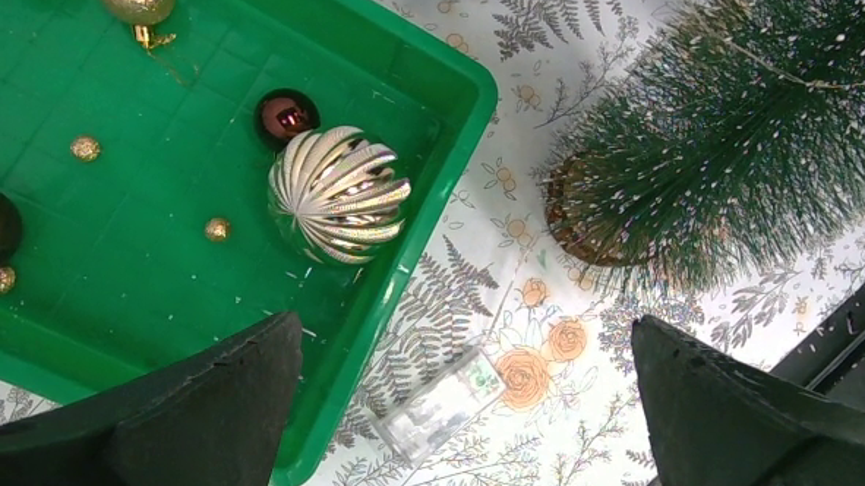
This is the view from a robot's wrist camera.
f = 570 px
Question: In the camera image, which side of the tree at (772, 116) is the gripper on: left or right?
Answer: left

Question: Which way should the gripper move sideways to get away from the green tray at (125, 289), left or right?
Answer: right

Question: Does the tree have to move farther from or closer to the camera to get to the green tray at (125, 289)?
Answer: farther

Question: with the tree as reference, is the green tray at (125, 289) up or down in the image
Answer: down

